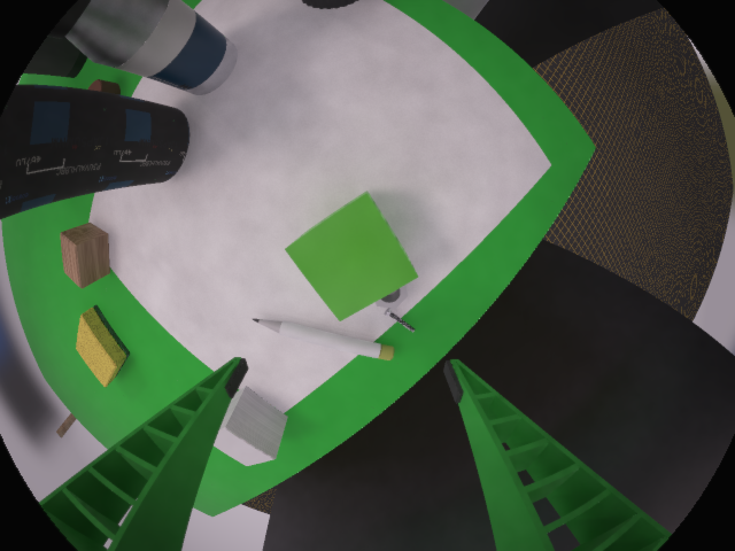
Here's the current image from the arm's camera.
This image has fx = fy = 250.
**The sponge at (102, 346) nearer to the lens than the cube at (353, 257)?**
no

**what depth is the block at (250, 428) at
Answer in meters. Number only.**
0.157

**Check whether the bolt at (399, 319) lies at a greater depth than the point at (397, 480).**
no

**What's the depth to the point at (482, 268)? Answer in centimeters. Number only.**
14.6

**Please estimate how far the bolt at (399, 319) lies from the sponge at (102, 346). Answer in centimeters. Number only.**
31.0

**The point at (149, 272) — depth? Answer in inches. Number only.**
5.8

